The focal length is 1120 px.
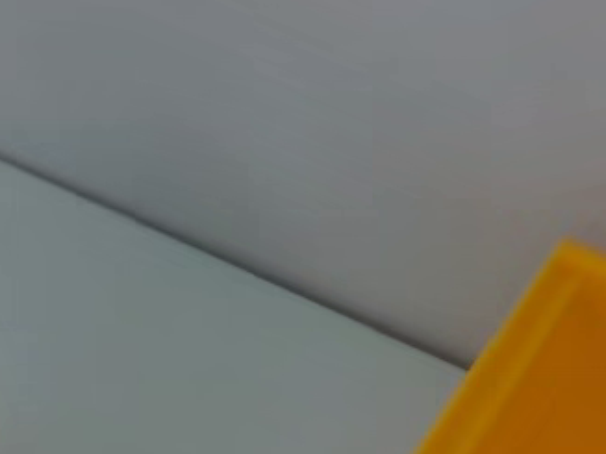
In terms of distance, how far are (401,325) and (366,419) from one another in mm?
45

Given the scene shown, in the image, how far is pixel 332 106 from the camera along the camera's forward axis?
0.382 metres

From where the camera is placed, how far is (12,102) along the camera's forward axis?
0.490m

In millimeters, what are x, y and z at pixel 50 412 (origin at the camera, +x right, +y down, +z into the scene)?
(-92, 68, 418)

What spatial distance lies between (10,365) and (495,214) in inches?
7.66

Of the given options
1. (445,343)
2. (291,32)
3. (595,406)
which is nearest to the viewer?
(595,406)

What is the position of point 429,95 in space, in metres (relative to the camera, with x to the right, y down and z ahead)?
(0.040, -0.041, 0.355)

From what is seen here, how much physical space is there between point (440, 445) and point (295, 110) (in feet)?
0.546

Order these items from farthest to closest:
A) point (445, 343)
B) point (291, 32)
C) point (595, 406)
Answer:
point (445, 343), point (291, 32), point (595, 406)

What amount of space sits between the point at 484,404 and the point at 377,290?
0.167 meters

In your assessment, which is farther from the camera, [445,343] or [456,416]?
[445,343]

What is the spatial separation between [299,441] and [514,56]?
6.40 inches

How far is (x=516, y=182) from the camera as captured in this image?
35.9 cm

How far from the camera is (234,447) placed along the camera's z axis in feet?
1.328

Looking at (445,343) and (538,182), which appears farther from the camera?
(445,343)

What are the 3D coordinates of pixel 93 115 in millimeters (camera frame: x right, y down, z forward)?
(-83, -44, 463)

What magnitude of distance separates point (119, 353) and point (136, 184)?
78 millimetres

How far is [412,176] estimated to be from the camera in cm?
38.3

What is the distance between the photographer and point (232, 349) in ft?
1.442

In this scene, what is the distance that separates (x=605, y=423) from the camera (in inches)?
12.97

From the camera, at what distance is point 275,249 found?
1.488 feet

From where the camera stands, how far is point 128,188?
484 millimetres

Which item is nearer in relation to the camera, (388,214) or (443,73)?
(443,73)
